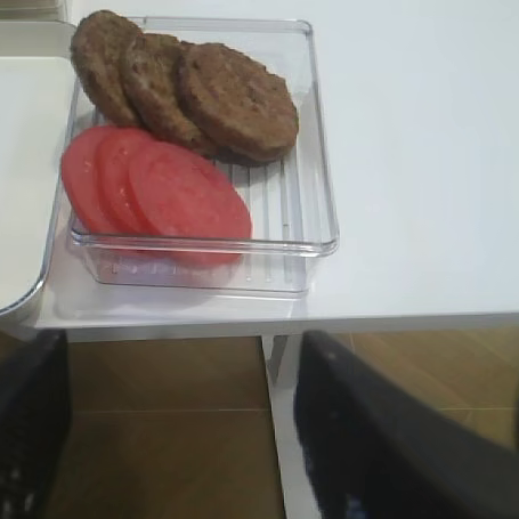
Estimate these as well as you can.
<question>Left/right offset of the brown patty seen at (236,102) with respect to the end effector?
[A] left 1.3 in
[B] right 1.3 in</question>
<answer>B</answer>
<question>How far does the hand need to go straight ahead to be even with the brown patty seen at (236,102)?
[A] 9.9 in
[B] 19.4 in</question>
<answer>A</answer>
